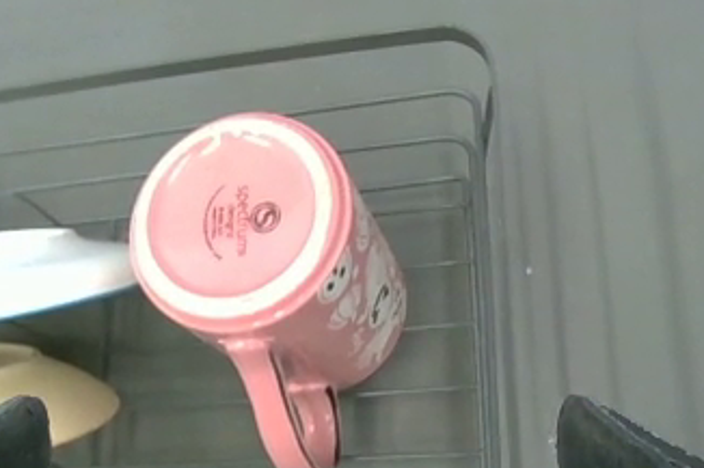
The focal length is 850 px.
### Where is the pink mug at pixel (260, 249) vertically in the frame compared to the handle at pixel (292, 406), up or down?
Up

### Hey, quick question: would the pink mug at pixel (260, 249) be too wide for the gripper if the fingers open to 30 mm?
Yes

